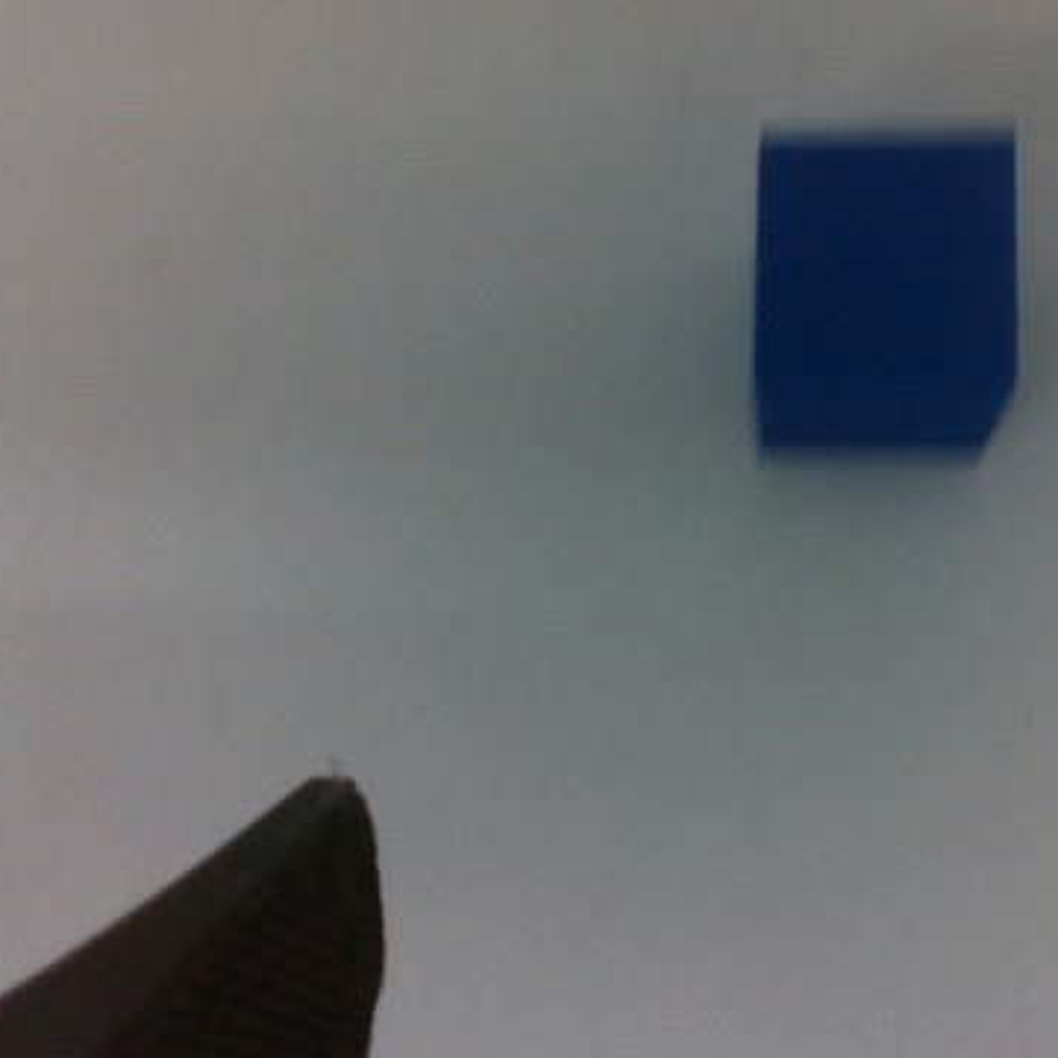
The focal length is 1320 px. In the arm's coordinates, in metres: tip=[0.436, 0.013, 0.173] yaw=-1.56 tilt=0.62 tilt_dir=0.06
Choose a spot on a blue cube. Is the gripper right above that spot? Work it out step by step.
Blue cube: at (886, 283)
Spot straight below the gripper: (764, 903)
Offset right in the picture ≈ 0.024 m
Offset up in the picture ≈ 0.114 m
Picture right, in the arm's axes = (cos(yaw), sin(yaw)) = (cos(-1.56), sin(-1.56)) = (0.011, -1.000)
Picture up, in the arm's axes = (-sin(yaw), cos(yaw)) = (1.000, 0.011)
Move = offset right * picture right + offset up * picture up = 0.024 * (0.011, -1.000) + 0.114 * (1.000, 0.011) = (0.114, -0.023) m
Goal = tip + move = (0.436, 0.013) + (0.114, -0.023) = (0.550, -0.010) m
Length of the move = sqrt(0.114^2 + (-0.023)^2) = 0.116 m
Lined up (within 0.02 m)? 0.116 >= 0.02, so no
